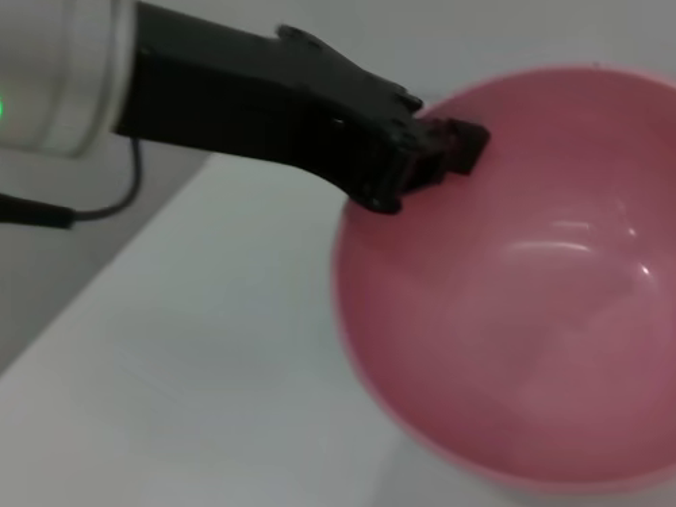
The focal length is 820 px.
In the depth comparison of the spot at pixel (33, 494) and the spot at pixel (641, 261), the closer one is the spot at pixel (641, 261).
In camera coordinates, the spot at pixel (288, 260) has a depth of 21 inches.
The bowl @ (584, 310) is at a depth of 13 inches.
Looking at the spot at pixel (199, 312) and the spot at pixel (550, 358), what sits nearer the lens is the spot at pixel (550, 358).
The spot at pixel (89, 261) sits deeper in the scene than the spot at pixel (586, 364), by 19 inches.
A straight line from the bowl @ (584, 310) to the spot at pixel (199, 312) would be 11 inches long.
